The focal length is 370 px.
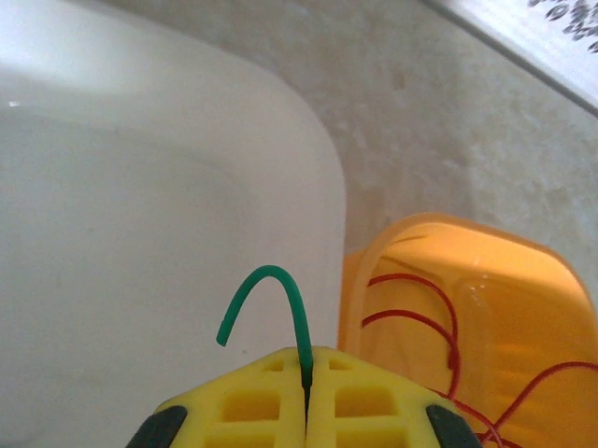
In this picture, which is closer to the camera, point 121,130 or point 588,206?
point 121,130

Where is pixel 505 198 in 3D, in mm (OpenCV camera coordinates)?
(165, -24, 291)

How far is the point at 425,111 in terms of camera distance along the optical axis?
270mm

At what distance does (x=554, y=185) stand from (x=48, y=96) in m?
0.377

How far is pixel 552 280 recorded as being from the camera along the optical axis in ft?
0.672

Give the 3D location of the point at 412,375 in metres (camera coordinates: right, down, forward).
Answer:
(0.067, 0.087, 0.216)

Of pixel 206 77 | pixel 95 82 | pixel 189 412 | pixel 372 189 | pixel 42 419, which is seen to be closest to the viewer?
pixel 189 412

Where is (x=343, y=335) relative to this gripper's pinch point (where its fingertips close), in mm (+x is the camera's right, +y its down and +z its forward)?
(16, 4, 42)

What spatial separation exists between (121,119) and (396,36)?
208 mm

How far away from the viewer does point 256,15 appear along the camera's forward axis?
0.731ft

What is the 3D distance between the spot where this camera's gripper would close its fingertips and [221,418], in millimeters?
34

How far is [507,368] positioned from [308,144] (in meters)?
0.186

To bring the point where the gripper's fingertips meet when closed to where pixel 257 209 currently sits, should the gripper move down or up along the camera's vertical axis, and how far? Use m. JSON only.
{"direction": "up", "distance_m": 0.044}

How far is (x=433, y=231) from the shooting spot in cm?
17.2

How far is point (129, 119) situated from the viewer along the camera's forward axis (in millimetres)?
172

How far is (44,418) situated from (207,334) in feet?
0.223

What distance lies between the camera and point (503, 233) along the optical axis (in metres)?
0.180

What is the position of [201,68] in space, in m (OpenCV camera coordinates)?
(-0.053, -0.086, 0.196)

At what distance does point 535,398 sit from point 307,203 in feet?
0.584

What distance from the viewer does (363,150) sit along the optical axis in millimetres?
238

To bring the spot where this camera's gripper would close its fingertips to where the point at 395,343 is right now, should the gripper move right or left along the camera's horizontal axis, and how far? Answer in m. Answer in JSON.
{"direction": "right", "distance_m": 0.056}

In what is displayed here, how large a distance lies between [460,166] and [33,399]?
0.932 ft

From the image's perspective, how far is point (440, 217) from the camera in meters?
0.165

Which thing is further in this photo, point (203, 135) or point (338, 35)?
point (338, 35)

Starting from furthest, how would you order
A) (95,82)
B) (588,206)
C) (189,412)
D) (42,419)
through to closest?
(588,206) > (95,82) > (42,419) > (189,412)

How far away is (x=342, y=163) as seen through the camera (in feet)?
0.752

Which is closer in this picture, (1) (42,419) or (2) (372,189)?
(1) (42,419)
